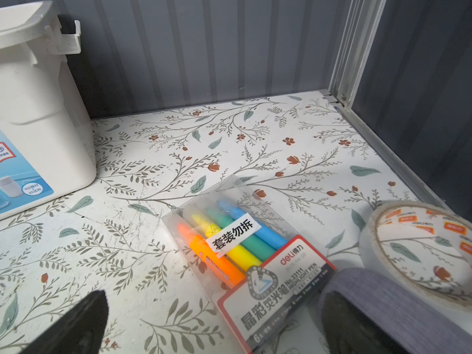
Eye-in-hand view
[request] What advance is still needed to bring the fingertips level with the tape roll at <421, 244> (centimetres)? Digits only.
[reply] 9.0
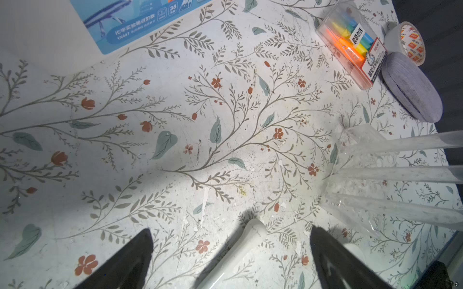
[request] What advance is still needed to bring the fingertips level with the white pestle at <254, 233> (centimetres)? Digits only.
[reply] 5.8
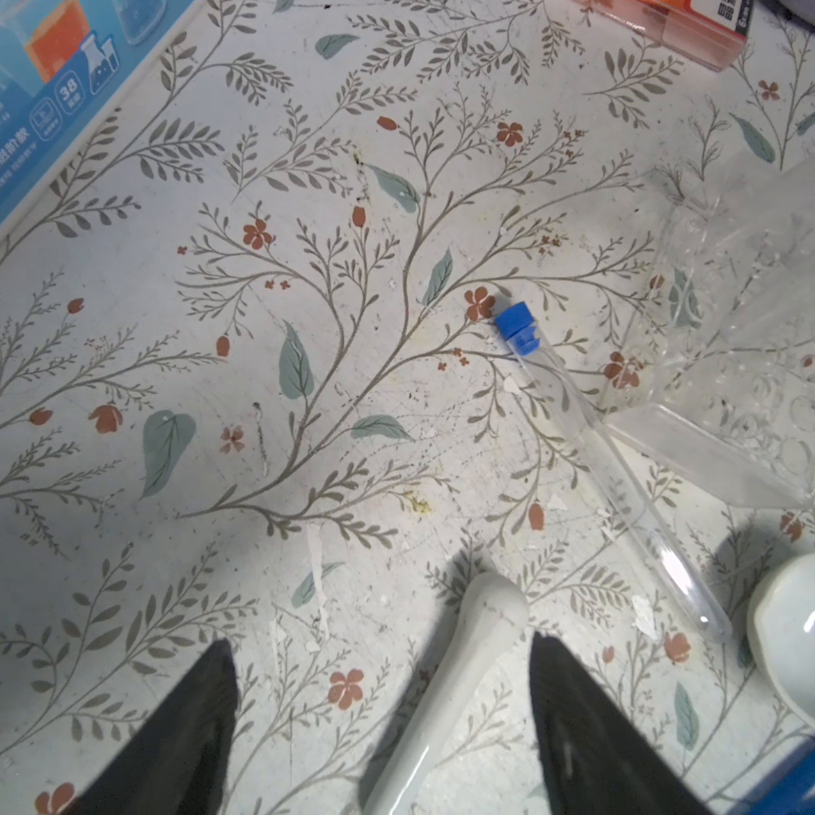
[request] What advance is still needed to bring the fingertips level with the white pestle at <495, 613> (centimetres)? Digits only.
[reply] 6.0
